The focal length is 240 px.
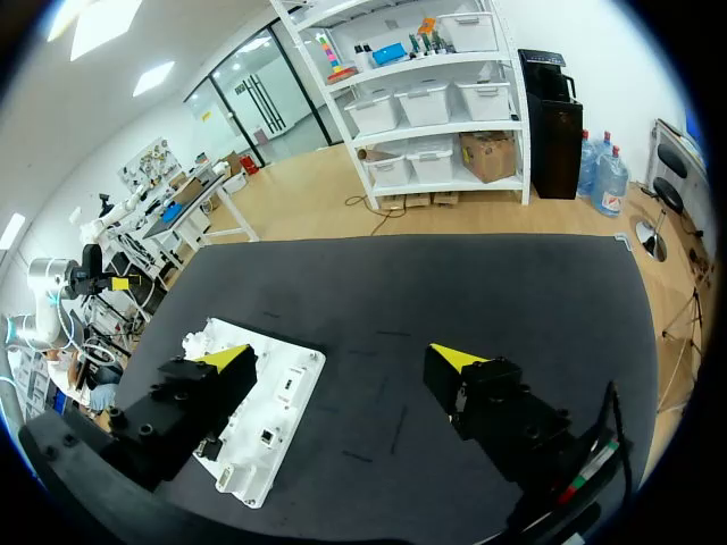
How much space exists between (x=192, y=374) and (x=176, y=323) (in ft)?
2.008

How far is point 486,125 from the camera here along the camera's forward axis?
100.3 centimetres

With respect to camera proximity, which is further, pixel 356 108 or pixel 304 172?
pixel 304 172

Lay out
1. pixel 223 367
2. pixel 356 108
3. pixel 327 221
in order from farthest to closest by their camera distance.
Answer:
pixel 327 221 → pixel 356 108 → pixel 223 367

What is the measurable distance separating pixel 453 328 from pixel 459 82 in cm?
141.7

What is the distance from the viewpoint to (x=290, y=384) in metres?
0.264

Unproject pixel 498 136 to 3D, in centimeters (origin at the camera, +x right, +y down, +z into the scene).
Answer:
(88.0, -77.4, 108.6)

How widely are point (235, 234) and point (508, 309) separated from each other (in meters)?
2.567

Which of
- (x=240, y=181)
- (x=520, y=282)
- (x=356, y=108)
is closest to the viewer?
(x=520, y=282)

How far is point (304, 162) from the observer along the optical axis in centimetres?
302.7

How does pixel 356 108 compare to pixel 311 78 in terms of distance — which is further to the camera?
pixel 311 78

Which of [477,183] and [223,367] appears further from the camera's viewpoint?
[477,183]

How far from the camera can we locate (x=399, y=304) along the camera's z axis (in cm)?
31.5

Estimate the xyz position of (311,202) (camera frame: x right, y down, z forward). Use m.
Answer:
(-0.358, -0.583, 2.142)

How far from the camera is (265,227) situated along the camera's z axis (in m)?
2.176

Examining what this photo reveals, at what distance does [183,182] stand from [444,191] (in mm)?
3418

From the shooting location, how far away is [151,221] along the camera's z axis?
6.393 feet

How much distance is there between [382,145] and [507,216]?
0.959m

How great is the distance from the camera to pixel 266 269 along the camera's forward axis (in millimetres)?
494

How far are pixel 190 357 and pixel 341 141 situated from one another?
127.61 inches

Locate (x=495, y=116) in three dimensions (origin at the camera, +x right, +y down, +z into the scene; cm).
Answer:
(79.3, -82.0, 94.6)

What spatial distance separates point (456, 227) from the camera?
52.47 inches

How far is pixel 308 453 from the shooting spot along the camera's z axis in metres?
0.217
